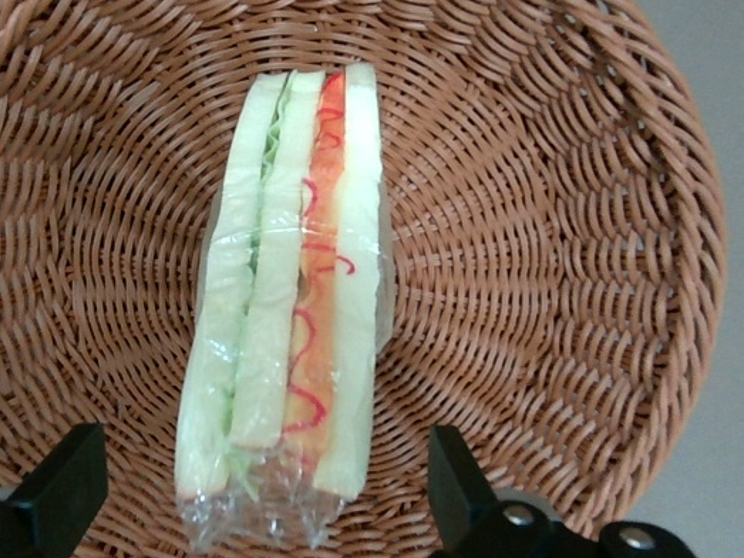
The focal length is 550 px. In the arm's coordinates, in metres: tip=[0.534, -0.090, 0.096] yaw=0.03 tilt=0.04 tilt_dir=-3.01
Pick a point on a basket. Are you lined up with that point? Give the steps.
Basket: pixel (559, 235)
Spot straight below the gripper: (271, 433)
Gap right in the image: about 0.113 m
Gap up in the image: about 0.048 m
Image right, in the arm's axes = (cos(yaw), sin(yaw)) = (cos(0.03), sin(0.03)) = (1.000, 0.030)
Image up, in the arm's axes = (-sin(yaw), cos(yaw)) = (-0.030, 1.000)
Move = gap right * image right + gap up * image up = 0.113 * (1.000, 0.030) + 0.048 * (-0.030, 1.000) = (0.112, 0.051) m
New position = tip + move = (0.534, -0.090) + (0.112, 0.051) = (0.646, -0.039) m
Length of the move = sqrt(0.112^2 + 0.051^2) = 0.123 m
Lined up (within 0.02 m)? 0.123 >= 0.02, so no
